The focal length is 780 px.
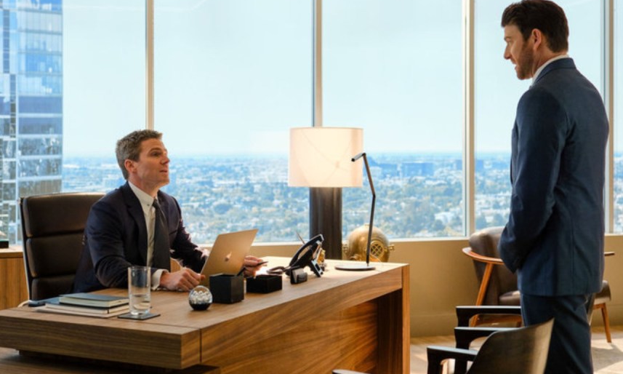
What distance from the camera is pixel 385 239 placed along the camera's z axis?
5194 mm

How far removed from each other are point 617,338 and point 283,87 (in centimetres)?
307

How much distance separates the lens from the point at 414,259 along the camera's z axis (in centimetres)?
601

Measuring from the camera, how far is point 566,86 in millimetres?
2629

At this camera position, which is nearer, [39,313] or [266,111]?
[39,313]

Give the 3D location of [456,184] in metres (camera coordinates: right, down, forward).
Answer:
(1.14, -0.02, 6.29)

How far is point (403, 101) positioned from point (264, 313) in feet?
12.5

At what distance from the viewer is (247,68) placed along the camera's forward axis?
5.76m

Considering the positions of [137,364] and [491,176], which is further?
[491,176]

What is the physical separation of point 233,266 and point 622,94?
4.78 meters

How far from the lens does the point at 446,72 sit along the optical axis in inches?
244

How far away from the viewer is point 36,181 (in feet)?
17.4

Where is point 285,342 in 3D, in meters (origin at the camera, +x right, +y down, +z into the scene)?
(-0.10, 0.58, 2.92)

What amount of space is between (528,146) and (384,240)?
263cm

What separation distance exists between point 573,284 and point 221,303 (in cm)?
116

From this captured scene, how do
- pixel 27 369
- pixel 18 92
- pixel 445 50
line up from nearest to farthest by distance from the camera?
pixel 27 369, pixel 18 92, pixel 445 50

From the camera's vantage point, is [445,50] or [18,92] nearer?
[18,92]

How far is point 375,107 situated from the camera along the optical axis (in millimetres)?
6041

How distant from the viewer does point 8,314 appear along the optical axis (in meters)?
2.38

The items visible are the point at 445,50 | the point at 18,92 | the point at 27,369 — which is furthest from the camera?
the point at 445,50

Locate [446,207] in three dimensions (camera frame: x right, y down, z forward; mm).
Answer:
(1064, 157, 6262)

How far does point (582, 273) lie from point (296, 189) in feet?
11.3

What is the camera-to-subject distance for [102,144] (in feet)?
17.8
